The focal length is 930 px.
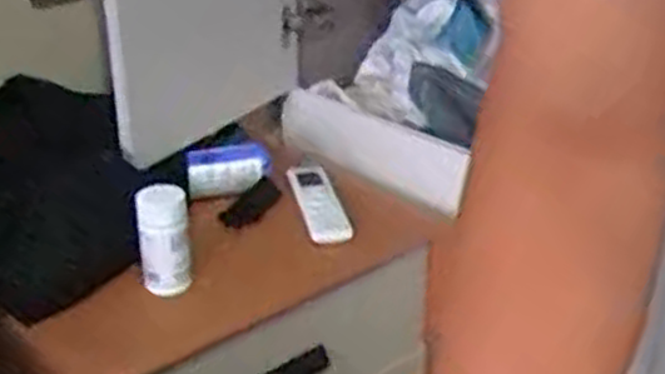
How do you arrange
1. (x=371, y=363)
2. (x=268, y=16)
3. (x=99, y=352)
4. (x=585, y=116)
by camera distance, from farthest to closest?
(x=268, y=16) → (x=371, y=363) → (x=99, y=352) → (x=585, y=116)

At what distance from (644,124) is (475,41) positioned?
3.322ft

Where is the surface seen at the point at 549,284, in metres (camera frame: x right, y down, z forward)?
(0.085, 0.039, 0.369)

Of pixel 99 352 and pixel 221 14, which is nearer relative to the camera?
pixel 99 352

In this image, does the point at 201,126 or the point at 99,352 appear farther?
the point at 201,126

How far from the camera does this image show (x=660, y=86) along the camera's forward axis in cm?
34.9

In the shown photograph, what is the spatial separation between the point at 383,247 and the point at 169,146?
1.056 ft

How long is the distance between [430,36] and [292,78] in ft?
0.687

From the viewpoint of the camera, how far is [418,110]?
4.343 feet

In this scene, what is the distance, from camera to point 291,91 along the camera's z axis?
54.01 inches

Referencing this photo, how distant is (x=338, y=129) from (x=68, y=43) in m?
0.407

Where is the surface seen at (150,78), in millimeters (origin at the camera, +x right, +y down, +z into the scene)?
(-213, -128, 1097)

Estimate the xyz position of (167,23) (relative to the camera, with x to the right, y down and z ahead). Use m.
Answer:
(-0.194, -0.192, 1.097)

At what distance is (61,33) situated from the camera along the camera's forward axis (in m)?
1.145

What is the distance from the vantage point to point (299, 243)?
121.5 centimetres

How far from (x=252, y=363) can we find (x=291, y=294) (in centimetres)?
19.9

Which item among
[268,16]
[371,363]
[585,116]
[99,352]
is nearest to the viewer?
[585,116]

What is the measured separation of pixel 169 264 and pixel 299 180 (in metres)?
0.287

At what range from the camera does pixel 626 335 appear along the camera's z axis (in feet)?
1.238

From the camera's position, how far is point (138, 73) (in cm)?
107.3

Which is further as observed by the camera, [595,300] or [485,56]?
[485,56]

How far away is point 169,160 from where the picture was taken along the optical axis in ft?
3.927

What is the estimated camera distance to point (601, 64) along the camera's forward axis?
34.7 centimetres
